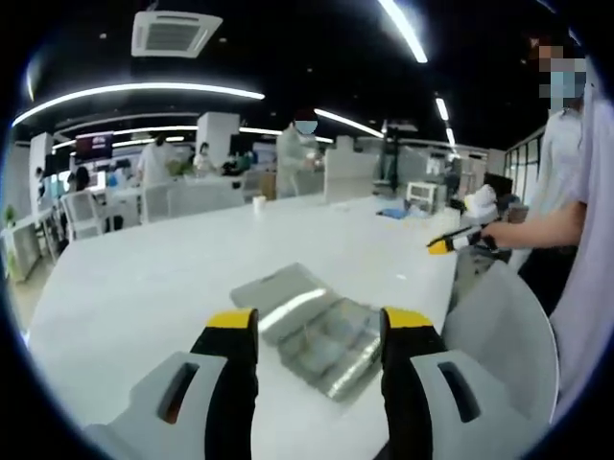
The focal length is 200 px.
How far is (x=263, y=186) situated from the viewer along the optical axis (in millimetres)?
3196

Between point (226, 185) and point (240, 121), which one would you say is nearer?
point (226, 185)

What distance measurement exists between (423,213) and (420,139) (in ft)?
15.795

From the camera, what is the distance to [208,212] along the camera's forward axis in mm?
1085

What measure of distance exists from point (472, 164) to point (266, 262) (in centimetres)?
597.2

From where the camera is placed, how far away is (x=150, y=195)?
1.308 meters

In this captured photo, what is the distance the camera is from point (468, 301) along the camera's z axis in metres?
0.291

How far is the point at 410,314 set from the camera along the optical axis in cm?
9.0

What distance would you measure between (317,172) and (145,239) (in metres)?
1.420

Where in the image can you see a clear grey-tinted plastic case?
(312, 320)

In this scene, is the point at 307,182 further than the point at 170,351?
Yes

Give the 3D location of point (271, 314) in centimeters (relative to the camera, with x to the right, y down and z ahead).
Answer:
(-6.9, 14.5, 29.5)

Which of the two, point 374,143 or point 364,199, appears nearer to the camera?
point 364,199

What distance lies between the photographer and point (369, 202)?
1.524 m

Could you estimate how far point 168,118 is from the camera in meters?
3.975

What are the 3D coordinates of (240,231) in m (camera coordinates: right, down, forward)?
(-0.306, 0.034, 0.805)

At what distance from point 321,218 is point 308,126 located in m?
1.082

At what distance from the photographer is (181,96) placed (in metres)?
3.475
